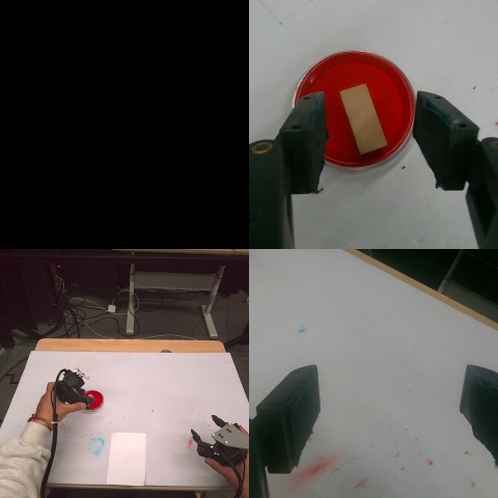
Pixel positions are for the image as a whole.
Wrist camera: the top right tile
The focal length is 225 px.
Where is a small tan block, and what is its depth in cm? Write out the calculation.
Pixel: (364, 118)
Edge pixels: (353, 88), (374, 150)
Apparent span = √((374 - 353)² + (150 - 88)²) = 65 px
Real span ≈ 3.4 cm
Distance = focal length × real span / apparent span = 225 × 3.4 / 65 = 11.8 cm
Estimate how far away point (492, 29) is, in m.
0.17
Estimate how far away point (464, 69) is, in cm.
16.3
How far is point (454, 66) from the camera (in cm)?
16.4
